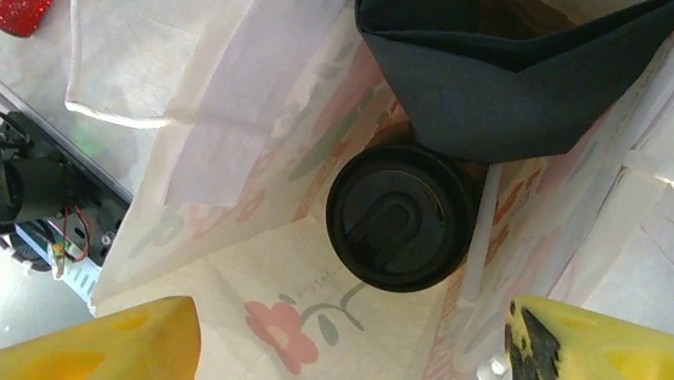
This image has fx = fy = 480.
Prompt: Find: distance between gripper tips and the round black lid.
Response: About 17.8 cm straight-line.

